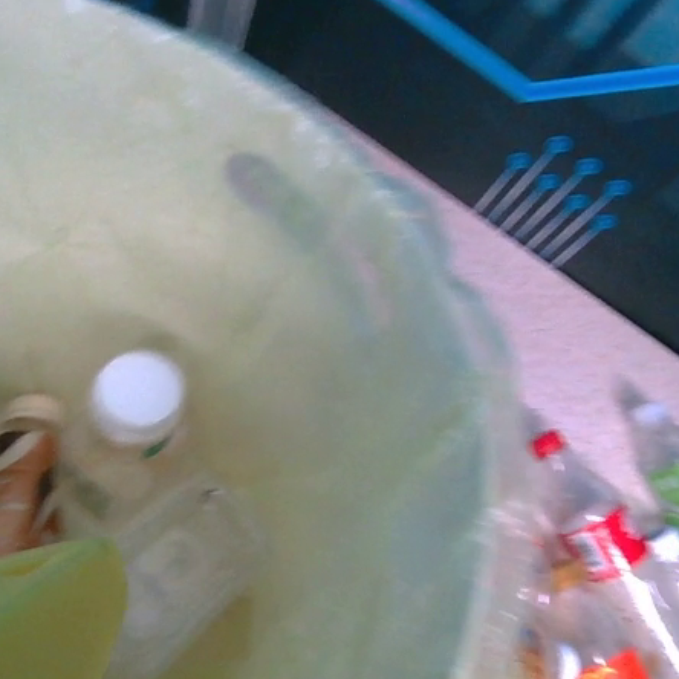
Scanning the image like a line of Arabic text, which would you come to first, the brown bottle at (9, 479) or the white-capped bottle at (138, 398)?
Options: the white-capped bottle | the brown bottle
the white-capped bottle
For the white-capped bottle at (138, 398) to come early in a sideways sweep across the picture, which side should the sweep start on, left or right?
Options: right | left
left
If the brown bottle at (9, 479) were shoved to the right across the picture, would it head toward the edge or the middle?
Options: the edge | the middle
the middle
